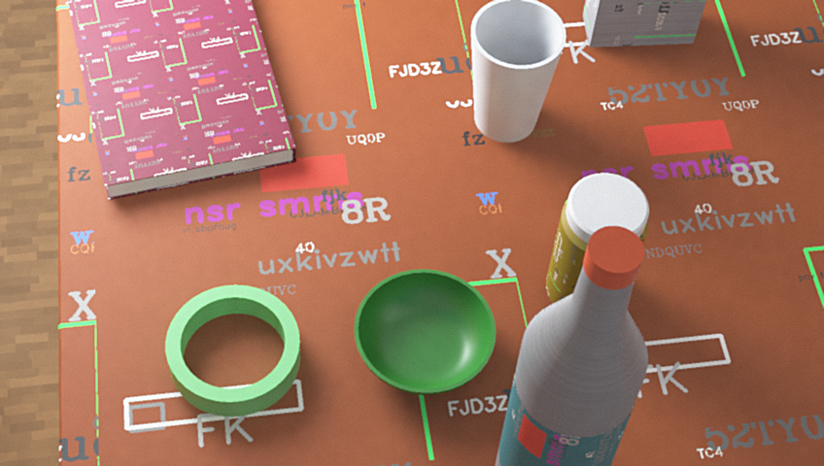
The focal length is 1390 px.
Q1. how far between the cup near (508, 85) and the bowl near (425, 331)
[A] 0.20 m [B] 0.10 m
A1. A

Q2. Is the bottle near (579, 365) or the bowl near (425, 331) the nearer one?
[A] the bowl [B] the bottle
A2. B

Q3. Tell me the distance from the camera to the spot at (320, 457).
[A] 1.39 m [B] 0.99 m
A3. B

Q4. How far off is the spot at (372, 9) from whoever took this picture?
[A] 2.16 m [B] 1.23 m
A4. B

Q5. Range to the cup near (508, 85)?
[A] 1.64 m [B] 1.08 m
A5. B

